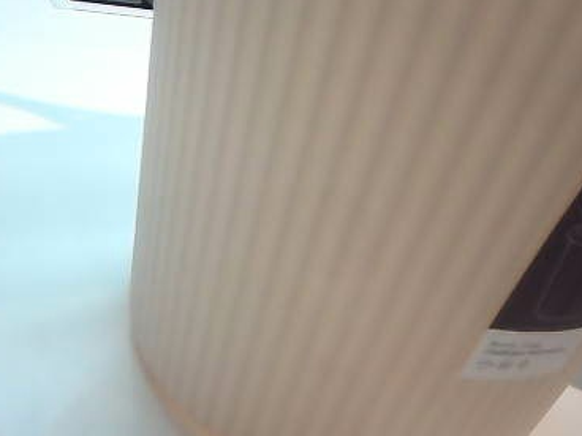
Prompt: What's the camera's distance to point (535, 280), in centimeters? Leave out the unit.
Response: 19.6

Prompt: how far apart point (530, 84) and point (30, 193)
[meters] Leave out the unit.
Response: 0.281

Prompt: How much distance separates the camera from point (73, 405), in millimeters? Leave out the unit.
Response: 270

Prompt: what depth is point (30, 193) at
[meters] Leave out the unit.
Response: 0.372

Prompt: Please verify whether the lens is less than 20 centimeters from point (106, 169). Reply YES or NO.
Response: NO.

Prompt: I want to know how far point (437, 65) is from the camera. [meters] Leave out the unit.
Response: 0.164

